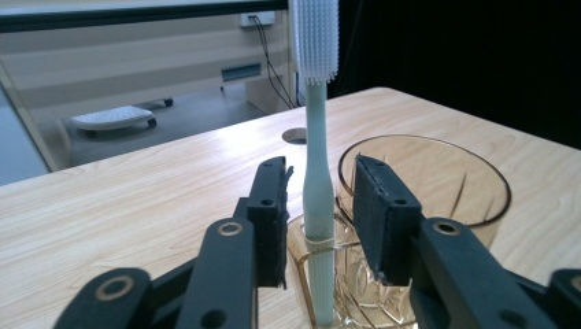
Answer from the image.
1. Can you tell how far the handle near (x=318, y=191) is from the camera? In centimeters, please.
Measured from the camera, the handle near (x=318, y=191) is 11.3 cm away.
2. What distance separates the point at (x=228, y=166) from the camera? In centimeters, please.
The distance from the camera to the point at (x=228, y=166) is 34.2 cm.
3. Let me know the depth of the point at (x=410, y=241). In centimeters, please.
The distance from the camera to the point at (x=410, y=241) is 7.6 cm.
